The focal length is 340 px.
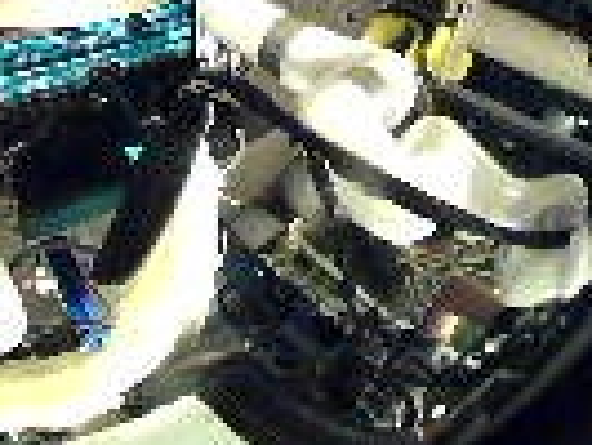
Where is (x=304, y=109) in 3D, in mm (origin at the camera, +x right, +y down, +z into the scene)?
(11, -113, 371)

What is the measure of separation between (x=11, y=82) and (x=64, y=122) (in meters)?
0.111

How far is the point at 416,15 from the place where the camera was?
273.5 centimetres

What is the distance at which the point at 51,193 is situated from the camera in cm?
38.9

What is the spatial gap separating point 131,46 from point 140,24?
3.7 centimetres

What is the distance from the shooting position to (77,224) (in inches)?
13.98

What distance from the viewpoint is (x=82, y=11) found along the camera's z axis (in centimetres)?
26.1

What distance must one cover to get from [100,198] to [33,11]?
23.0 centimetres

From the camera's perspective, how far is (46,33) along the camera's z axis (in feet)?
0.998

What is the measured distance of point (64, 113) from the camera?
16.51 inches

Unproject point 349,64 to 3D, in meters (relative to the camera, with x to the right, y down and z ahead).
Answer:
(0.067, -0.166, 0.391)

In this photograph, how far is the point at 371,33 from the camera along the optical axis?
2.658 metres

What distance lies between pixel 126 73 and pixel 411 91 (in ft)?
1.257

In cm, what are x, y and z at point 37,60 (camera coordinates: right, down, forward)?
(-31.4, -15.7, 32.6)

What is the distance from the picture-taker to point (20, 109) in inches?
14.44

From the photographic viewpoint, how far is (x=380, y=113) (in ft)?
1.239

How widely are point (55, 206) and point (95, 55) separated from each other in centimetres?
20.9

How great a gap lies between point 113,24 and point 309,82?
272 millimetres
